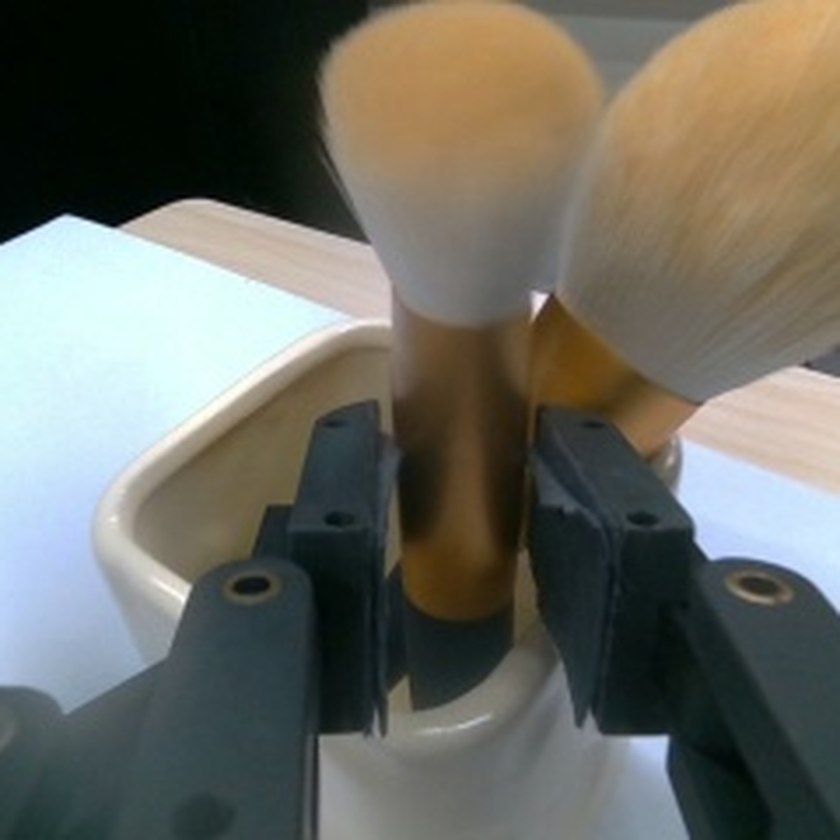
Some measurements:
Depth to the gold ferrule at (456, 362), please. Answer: 8.8 centimetres.
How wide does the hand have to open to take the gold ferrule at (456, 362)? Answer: 1.5 centimetres.
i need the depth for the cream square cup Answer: 8.2 centimetres.
